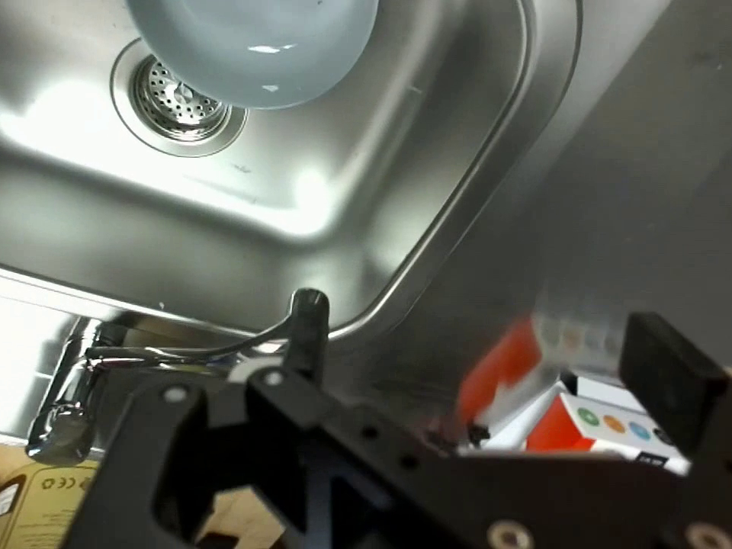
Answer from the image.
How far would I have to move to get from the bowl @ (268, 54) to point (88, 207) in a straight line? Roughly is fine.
23 centimetres
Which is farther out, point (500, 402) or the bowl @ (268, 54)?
point (500, 402)
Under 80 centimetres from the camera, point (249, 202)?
yes
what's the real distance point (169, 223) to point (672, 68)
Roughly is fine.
48 centimetres
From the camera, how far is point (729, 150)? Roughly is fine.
51 centimetres
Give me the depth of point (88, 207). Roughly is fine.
54 centimetres
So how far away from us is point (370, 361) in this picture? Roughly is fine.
65 centimetres
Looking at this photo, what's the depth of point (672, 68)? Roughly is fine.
45 centimetres
